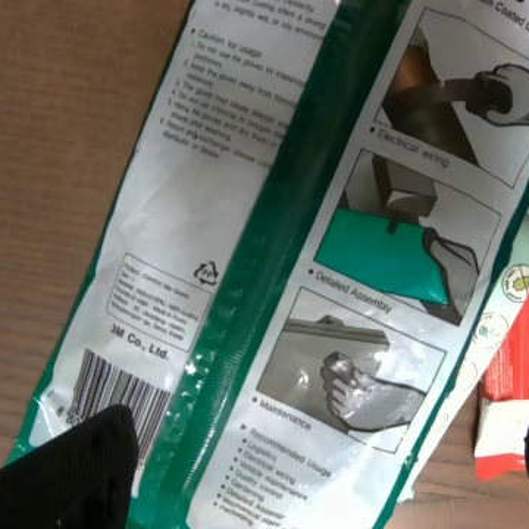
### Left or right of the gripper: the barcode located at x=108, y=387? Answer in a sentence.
From the hand's current position, the barcode located at x=108, y=387 is to the left.

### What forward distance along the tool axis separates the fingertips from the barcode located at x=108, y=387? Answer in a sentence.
The approach depth from the fingertips to the barcode located at x=108, y=387 is about 2.2 in.

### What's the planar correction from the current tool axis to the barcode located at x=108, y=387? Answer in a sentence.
To line the gripper up with the barcode located at x=108, y=387 in its own frame, it should move 2.9 in to the left and 1.4 in down.

